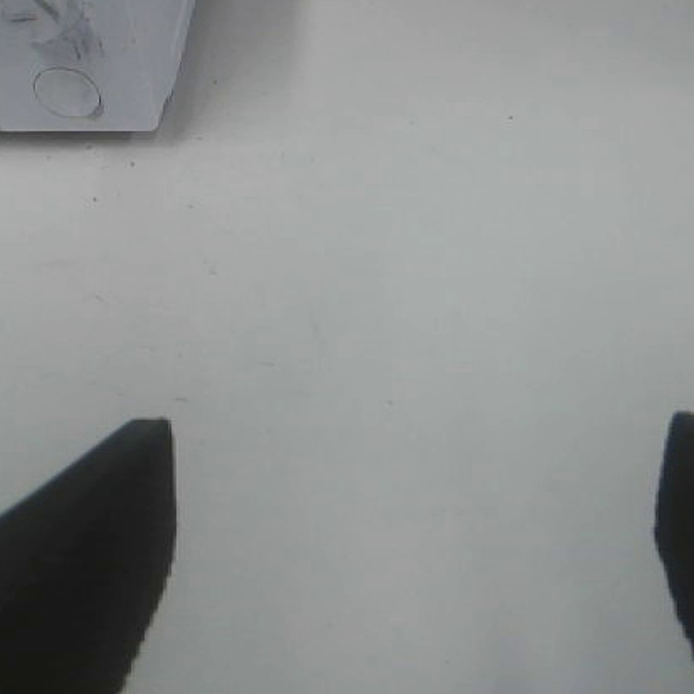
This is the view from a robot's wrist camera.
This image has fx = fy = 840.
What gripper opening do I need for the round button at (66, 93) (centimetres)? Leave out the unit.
3.6
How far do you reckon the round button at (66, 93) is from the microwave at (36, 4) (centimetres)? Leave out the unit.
7.0
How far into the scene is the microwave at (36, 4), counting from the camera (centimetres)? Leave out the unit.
42.5
